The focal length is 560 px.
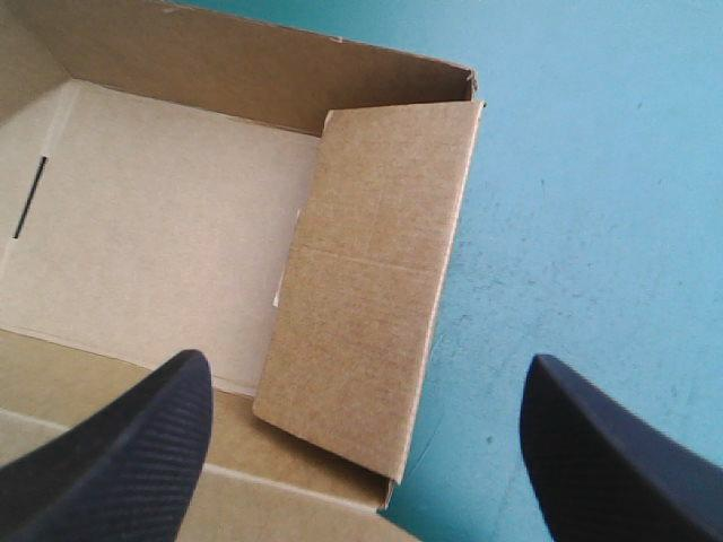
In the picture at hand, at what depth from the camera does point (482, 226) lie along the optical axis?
0.370 m

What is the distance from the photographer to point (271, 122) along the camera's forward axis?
388 mm

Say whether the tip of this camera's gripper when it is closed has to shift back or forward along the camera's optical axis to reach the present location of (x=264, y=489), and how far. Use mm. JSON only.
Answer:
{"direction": "forward", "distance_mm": 116}

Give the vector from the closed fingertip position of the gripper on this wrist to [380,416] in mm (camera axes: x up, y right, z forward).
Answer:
(-40, 7, 111)

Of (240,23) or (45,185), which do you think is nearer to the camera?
(240,23)

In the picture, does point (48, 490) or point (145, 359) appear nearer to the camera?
point (48, 490)

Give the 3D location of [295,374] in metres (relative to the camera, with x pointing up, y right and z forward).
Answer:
(-0.061, -0.030, 0.263)

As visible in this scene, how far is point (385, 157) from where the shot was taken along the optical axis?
268 mm

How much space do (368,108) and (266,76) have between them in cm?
8.1

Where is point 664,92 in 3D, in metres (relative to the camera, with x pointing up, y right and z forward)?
(0.104, 0.207, 0.384)

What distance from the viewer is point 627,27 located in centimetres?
39.5

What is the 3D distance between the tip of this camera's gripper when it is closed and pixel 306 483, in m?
0.144

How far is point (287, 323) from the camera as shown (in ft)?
0.899

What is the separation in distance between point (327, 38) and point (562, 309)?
21.8cm

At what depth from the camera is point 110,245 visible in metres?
0.380

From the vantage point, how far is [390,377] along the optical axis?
235 mm

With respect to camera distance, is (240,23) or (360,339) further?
(240,23)

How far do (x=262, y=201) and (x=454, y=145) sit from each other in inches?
6.82

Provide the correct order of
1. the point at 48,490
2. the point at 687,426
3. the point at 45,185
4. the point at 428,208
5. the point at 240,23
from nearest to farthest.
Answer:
1. the point at 48,490
2. the point at 428,208
3. the point at 240,23
4. the point at 687,426
5. the point at 45,185

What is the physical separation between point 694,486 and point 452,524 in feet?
0.949

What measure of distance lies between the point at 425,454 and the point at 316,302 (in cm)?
13.7

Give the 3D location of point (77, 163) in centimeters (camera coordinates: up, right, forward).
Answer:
(5.7, -19.8, 39.5)

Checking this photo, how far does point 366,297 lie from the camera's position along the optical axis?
0.826 ft

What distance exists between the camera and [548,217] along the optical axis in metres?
0.369

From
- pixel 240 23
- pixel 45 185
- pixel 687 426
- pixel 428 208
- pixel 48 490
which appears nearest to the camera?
pixel 48 490

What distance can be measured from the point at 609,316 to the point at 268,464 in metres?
0.228

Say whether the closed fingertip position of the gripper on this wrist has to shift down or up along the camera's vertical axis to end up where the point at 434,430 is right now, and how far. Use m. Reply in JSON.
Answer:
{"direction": "down", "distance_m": 0.082}
